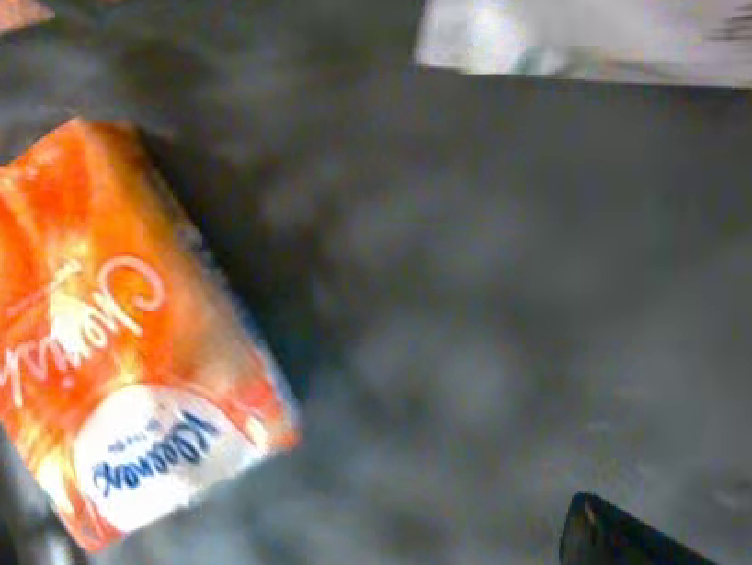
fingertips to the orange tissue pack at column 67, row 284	Left: 41 mm, up: 30 mm and forward: 31 mm.
